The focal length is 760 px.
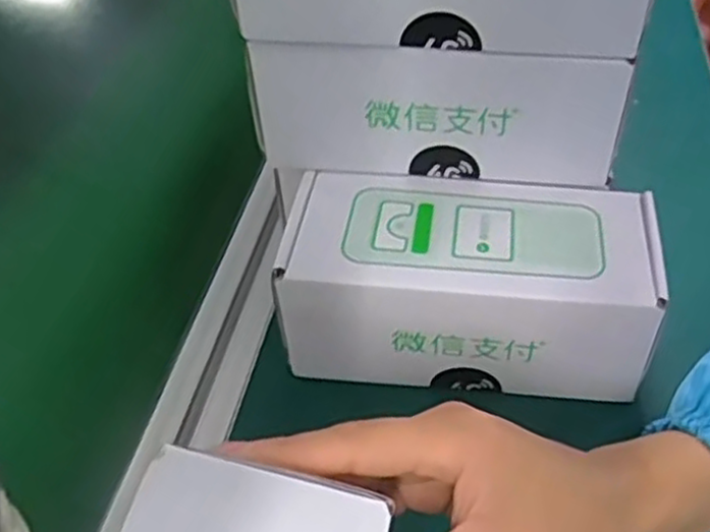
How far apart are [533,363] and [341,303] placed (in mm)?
101

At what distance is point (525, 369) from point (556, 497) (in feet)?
0.371

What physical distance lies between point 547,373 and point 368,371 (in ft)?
0.305

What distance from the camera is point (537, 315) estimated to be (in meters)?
0.349

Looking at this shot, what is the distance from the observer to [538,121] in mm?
375

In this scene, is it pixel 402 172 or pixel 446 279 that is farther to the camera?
pixel 402 172

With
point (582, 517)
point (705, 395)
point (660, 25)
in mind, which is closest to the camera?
point (582, 517)

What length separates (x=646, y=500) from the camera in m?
0.279

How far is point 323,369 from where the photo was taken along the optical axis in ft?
1.320

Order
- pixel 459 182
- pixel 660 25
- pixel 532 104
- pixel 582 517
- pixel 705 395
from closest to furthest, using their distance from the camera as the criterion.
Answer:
1. pixel 582 517
2. pixel 705 395
3. pixel 532 104
4. pixel 459 182
5. pixel 660 25

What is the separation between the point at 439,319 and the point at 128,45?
1.990ft

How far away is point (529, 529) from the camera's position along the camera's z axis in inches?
10.41

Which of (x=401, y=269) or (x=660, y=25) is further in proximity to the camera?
(x=660, y=25)

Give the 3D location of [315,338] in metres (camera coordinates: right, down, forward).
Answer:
(-0.018, 0.036, 0.385)

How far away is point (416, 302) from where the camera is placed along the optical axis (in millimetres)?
355

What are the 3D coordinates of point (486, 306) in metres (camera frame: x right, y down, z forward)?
(0.062, 0.019, 0.350)

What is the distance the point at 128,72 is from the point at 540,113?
60.7 centimetres

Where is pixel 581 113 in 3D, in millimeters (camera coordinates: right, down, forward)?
(114, -77, 369)

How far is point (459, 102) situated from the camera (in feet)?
1.225

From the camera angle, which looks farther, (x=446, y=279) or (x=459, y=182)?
(x=459, y=182)

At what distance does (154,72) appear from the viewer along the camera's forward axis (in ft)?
2.834

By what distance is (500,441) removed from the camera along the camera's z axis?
264 mm
